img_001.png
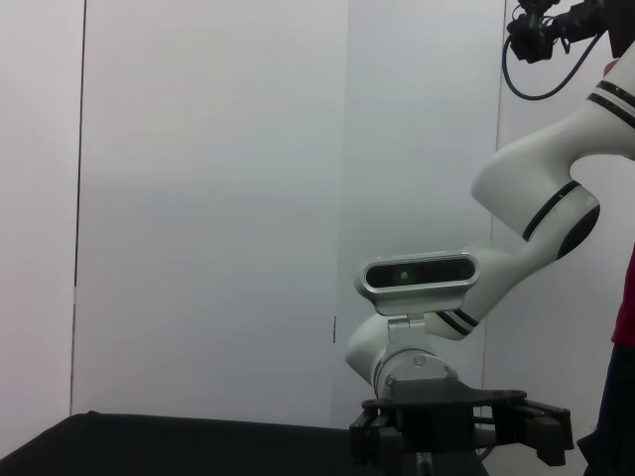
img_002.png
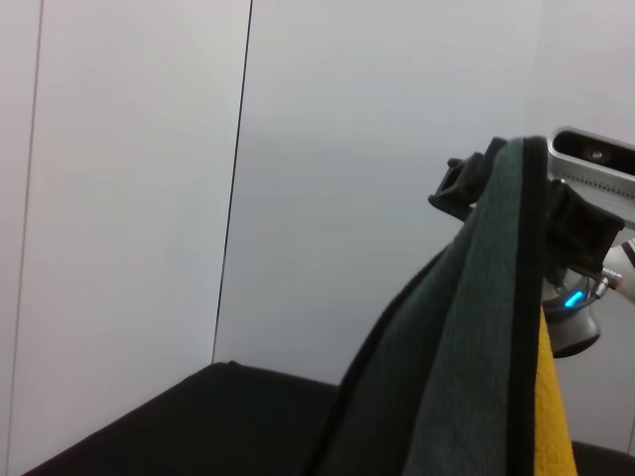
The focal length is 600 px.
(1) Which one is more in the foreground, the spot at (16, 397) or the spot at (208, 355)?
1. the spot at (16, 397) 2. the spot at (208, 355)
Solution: 1.
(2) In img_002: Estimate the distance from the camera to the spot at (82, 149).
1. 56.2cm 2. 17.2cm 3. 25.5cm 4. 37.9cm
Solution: 1.
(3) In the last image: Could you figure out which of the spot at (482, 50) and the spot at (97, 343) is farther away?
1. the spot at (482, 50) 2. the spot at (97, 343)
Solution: 1.
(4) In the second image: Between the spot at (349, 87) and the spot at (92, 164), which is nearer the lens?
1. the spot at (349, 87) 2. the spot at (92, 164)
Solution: 2.
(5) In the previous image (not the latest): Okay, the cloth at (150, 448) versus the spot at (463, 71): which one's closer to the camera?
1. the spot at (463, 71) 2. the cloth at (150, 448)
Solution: 2.
